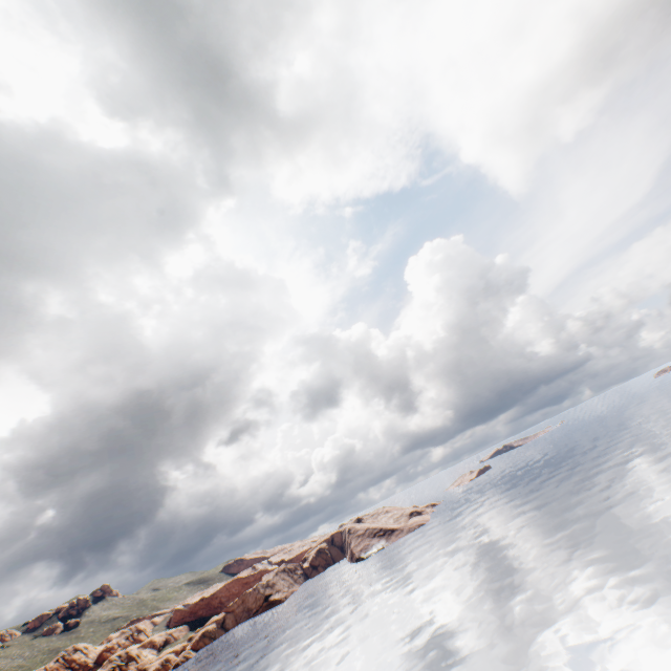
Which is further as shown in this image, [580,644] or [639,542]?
[639,542]

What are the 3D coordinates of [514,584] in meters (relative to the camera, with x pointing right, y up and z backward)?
(22.71, -31.64, -42.62)

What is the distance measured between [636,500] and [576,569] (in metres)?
19.4

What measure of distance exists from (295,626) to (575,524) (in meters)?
61.1

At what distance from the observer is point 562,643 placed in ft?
93.0

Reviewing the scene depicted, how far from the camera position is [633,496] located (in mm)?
51094

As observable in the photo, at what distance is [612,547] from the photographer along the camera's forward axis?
39.5m

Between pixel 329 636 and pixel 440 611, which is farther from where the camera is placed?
pixel 329 636

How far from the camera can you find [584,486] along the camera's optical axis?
68.0 m

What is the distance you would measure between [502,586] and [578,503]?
1079 inches

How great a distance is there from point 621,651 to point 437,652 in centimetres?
1883

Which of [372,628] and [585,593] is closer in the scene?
[585,593]

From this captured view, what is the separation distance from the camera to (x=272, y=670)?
180ft

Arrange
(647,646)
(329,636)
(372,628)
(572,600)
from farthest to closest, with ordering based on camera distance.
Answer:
(329,636), (372,628), (572,600), (647,646)

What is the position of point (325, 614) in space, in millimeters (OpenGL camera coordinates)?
(-2093, -58713, -70500)

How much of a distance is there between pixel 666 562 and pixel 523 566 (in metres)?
18.3

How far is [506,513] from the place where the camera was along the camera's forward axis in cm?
7800

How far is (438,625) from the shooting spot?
138 feet

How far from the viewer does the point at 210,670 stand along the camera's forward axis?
7244 centimetres

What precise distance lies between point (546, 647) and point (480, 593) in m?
17.7

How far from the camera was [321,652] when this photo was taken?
52.0 meters

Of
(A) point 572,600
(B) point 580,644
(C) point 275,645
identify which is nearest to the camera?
(B) point 580,644

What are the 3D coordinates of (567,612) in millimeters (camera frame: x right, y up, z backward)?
(22085, -26373, -31906)
